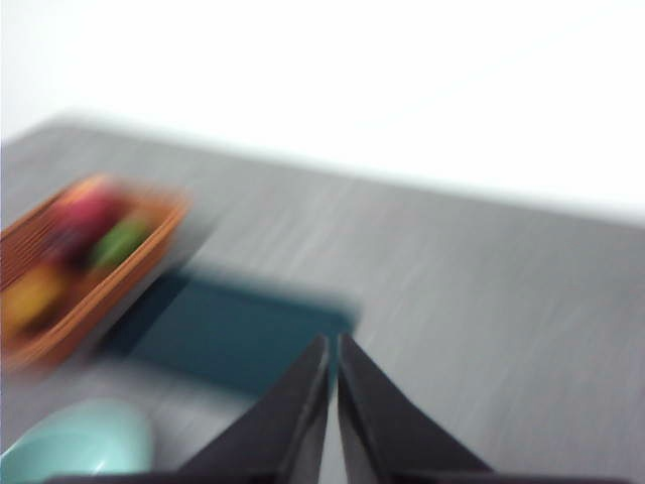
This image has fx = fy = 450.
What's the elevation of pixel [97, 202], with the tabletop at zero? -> 7 cm.
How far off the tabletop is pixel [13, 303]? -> 6 cm.
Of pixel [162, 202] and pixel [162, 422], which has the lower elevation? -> Pixel [162, 422].
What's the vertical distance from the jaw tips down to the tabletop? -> 32 cm.
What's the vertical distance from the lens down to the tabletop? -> 42 cm.
